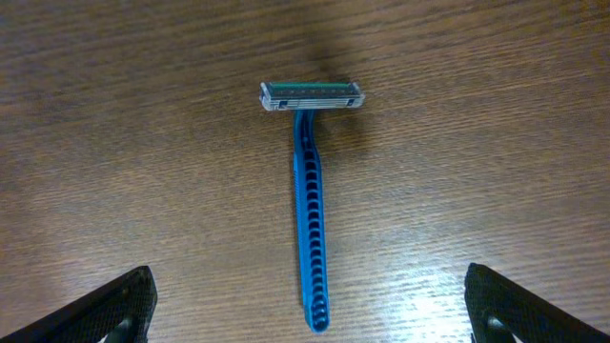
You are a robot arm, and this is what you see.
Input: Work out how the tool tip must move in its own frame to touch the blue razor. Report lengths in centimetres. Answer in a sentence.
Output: That's 0.1 centimeters right, 4.7 centimeters up and 5.2 centimeters forward.
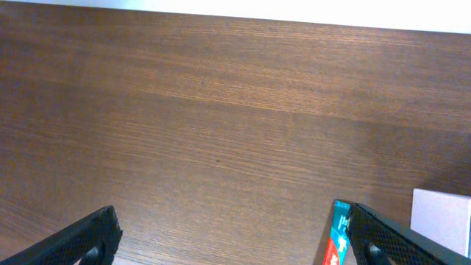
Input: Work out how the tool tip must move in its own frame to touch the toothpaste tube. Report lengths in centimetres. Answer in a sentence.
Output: That's 13.8 centimeters right, 20.6 centimeters down and 15.2 centimeters forward.
